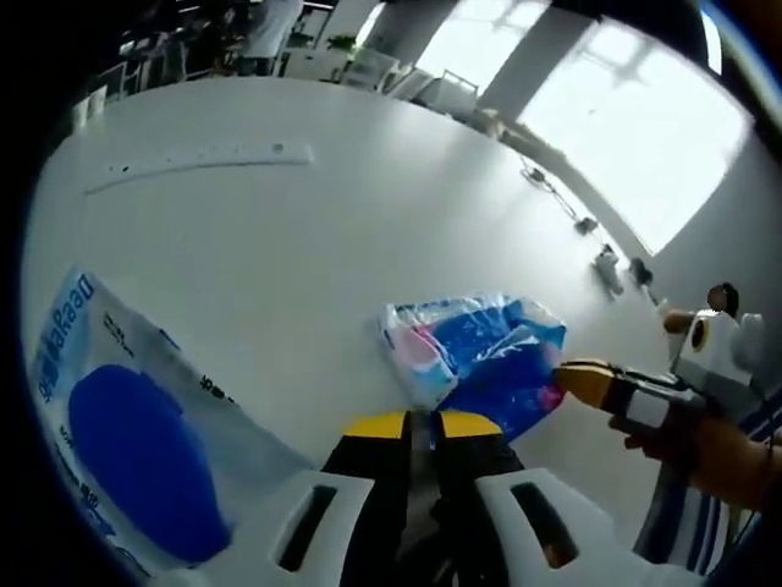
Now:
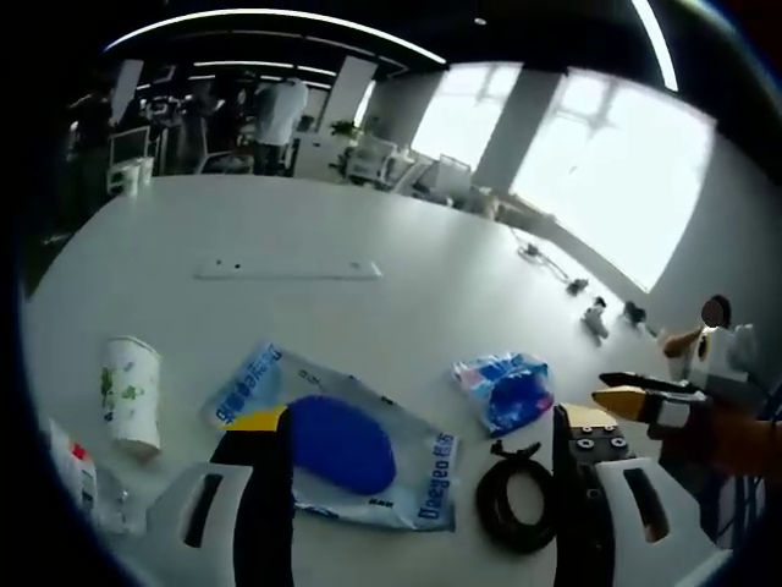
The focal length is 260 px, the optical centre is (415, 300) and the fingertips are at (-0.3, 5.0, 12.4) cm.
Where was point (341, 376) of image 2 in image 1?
[150, 329]
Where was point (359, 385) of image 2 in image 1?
[169, 349]
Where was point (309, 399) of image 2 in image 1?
[103, 371]
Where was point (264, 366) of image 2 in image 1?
[72, 311]
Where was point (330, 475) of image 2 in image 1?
[117, 497]
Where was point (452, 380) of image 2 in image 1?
[381, 341]
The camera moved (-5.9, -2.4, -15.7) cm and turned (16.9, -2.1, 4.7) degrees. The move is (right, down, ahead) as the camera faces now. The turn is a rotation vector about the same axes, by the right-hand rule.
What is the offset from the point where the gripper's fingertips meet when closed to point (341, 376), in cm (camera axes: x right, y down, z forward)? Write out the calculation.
Same point in image 1: (150, 329)
Lens distortion: too large to triangulate
Estimated depth ≈ 23.0 cm
Right of the camera ≈ -7.0 cm
Down from the camera ≈ 7.1 cm
Offset = (right, down, depth) - fingertips = (-7.0, 7.1, 23.0) - (-0.3, 5.0, 12.4) = (-6.7, 2.1, 10.6) cm
Between the fingers? no
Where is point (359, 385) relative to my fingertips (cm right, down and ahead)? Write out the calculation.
Same point in image 1: (169, 349)
Lens distortion: too large to triangulate
Estimated depth ≈ 23.0 cm
Right of the camera ≈ -5.2 cm
Down from the camera ≈ 7.9 cm
Offset = (right, down, depth) - fingertips = (-5.2, 7.9, 23.0) - (-0.3, 5.0, 12.4) = (-4.9, 2.9, 10.6) cm
Between the fingers? no
